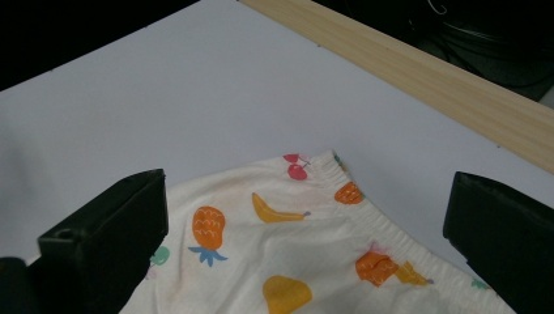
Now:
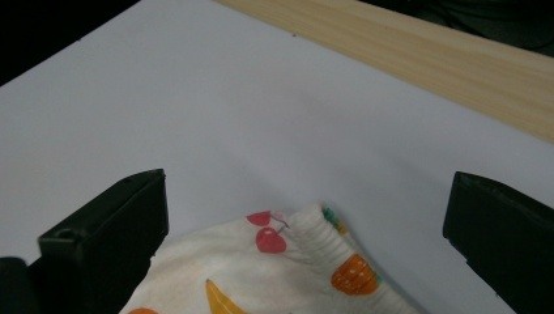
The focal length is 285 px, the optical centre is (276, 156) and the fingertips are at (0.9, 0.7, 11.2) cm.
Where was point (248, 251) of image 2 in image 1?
[282, 177]
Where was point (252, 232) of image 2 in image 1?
[286, 165]
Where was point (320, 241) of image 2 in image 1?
[329, 172]
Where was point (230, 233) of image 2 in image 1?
[271, 165]
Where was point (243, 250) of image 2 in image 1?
[279, 176]
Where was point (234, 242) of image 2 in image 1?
[273, 170]
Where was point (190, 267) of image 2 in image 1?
[240, 186]
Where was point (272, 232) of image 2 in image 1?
[298, 167]
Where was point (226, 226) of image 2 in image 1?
[268, 161]
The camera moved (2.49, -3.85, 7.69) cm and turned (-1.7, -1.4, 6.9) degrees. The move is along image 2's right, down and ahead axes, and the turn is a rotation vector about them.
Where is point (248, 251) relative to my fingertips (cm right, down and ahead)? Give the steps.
Match in image 1: (282, 177)
Lens distortion: small
Without the rotation = (282, 177) rotated by (1.7, 1.4, -6.9) degrees = (291, 167)
Shift in y = 167 - 251 = -84 px
Pixels from centre = 167 - 156 = 11 px
Depth = (focal length * move down - pixels from centre * move ahead) / shift = (285 * (-3.85) - 11 * 7.69) / (-84) = (-1097.25 - 84.59) / (-84) = -1181.84 / (-84) = 14.1 cm
Right of the camera = (x - centre x) * depth / focal length = (248 - 276) * 14.1 / 285 = -1.4 cm
Down from the camera = (y - centre y) * depth / focal length = (251 - 156) * 14.1 / 285 = 4.7 cm
From the fingertips = (right, down, depth) - fingertips = (-1.4, 4.7, 14.1) - (0.9, 0.7, 11.2) = (-2.3, 4.0, 2.9) cm
Between the fingers? no
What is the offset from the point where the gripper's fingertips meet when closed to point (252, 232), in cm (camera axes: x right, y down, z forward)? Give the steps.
Match in image 1: (286, 165)
Lens distortion: small
Without the rotation = (286, 165) rotated by (1.7, 1.4, -6.9) degrees = (293, 155)
Shift in y = 155 - 232 = -77 px
Pixels from centre = 155 - 156 = -1 px
Depth = (focal length * move down - pixels from centre * move ahead) / shift = (285 * (-3.85) - (-1) * 7.69) / (-77) = (-1097.25 - (-7.69)) / (-77) = -1089.56 / (-77) = 14.2 cm
Right of the camera = (x - centre x) * depth / focal length = (252 - 276) * 14.2 / 285 = -1.2 cm
Down from the camera = (y - centre y) * depth / focal length = (232 - 156) * 14.2 / 285 = 3.8 cm
From the fingertips = (right, down, depth) - fingertips = (-1.2, 3.8, 14.2) - (0.9, 0.7, 11.2) = (-2.1, 3.1, 3.0) cm
Between the fingers? no
